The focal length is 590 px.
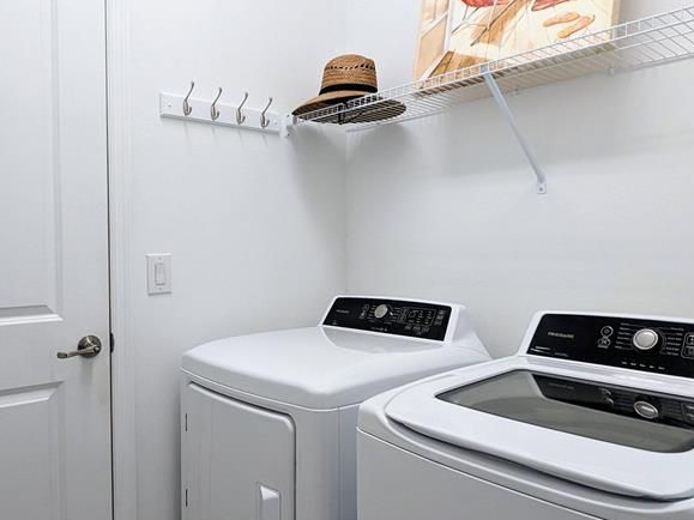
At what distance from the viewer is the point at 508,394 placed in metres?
1.20

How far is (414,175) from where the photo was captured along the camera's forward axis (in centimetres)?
209

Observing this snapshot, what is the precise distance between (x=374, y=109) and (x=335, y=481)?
121 cm

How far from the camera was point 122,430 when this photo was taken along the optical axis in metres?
1.72

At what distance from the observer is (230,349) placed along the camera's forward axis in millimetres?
1670

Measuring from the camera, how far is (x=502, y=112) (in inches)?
66.5

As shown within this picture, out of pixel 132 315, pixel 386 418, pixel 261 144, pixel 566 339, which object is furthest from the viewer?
pixel 261 144

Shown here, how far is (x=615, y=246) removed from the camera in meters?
1.60

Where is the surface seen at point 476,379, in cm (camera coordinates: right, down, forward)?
(27, 26, 129)

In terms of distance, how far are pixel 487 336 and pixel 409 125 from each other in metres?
0.78

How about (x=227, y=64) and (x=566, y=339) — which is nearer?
(x=566, y=339)

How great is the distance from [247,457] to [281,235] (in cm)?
90

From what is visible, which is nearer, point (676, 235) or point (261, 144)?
point (676, 235)

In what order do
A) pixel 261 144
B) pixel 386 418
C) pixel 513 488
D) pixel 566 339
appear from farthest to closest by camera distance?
pixel 261 144 > pixel 566 339 > pixel 386 418 > pixel 513 488

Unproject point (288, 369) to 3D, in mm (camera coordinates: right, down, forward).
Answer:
(-145, 265, 1416)

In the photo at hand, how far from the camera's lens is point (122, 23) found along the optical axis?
5.59ft

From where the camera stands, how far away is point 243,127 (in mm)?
2003

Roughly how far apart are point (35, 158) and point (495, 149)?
4.42 feet

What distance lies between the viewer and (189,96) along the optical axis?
186cm

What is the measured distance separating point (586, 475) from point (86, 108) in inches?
60.5

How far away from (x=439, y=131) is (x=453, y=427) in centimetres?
126

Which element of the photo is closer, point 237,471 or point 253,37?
point 237,471

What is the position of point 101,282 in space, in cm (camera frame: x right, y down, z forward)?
(-72, 7, 168)
